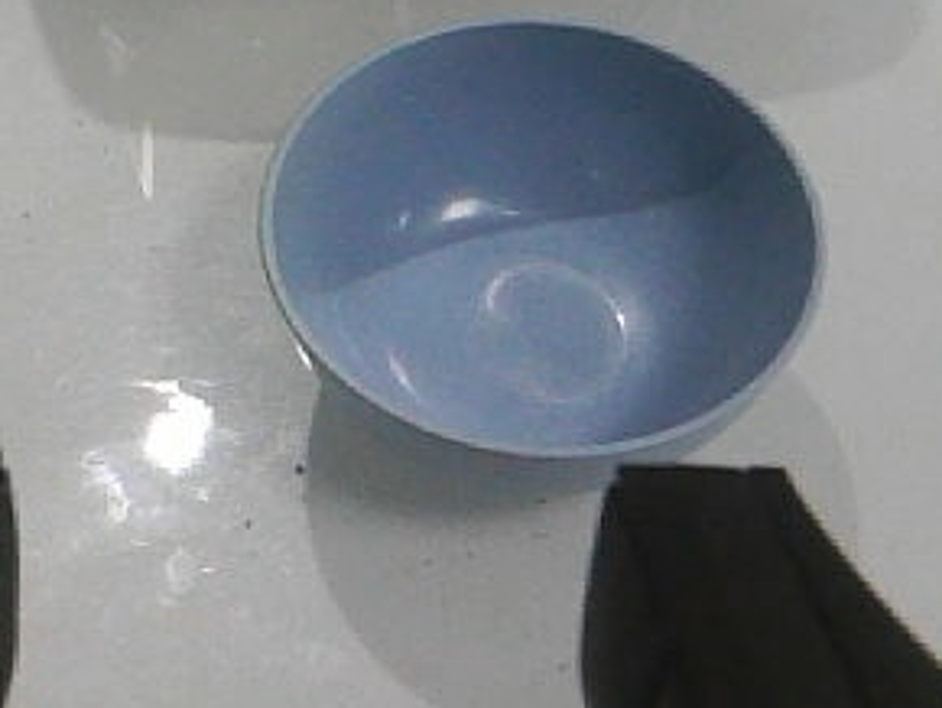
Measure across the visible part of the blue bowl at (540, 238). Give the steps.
True span ≈ 13.2 cm
Edge pixels: (264, 240), (816, 240)
Span in the image = 816 - 264 = 552 px
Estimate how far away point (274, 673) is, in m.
0.374
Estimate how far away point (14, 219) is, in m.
0.464
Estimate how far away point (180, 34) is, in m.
0.510
